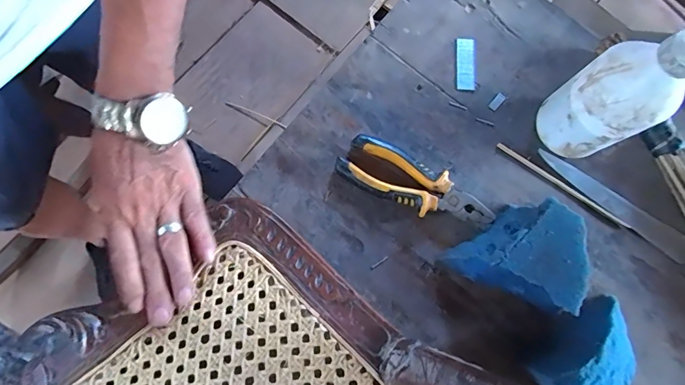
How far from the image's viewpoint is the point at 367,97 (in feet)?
1.45

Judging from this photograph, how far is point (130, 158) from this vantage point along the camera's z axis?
34.2 centimetres

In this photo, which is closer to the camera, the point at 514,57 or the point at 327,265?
the point at 327,265

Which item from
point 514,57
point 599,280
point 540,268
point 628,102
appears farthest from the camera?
point 514,57

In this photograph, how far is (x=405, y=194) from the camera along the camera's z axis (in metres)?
0.40

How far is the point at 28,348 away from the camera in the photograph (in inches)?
11.58

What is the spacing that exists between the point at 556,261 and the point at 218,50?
1099 mm

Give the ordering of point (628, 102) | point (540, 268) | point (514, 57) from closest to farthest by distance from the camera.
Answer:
point (628, 102)
point (540, 268)
point (514, 57)

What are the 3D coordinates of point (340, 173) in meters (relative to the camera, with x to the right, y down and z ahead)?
(-0.002, -0.019, 0.414)

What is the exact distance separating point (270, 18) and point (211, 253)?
1.04m

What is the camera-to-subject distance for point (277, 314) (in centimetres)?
35.9

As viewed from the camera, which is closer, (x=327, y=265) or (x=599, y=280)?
(x=327, y=265)

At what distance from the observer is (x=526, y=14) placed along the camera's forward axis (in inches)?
18.59

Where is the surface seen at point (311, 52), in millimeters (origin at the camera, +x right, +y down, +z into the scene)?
(-91, -414, 1208)

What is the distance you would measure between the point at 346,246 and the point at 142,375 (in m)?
0.21

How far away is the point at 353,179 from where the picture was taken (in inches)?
16.20

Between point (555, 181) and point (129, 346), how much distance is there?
1.447 feet

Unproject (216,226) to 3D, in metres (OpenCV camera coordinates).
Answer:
(-0.117, 0.031, 0.379)

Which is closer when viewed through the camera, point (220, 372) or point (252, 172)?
point (220, 372)

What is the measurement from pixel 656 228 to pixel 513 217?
165mm

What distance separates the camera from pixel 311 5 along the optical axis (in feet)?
4.03

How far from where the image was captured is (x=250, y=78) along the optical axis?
118.0 centimetres

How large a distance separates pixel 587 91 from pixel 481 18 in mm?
172
